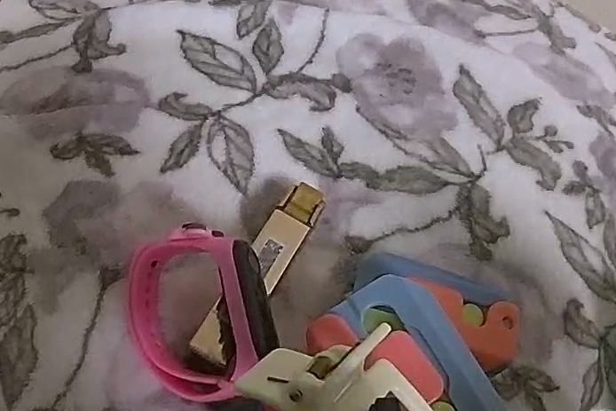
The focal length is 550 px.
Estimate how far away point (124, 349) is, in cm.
19.1
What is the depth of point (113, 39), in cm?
25.1
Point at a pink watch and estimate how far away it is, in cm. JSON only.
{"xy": [246, 317], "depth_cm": 16.7}
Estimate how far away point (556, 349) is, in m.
0.227
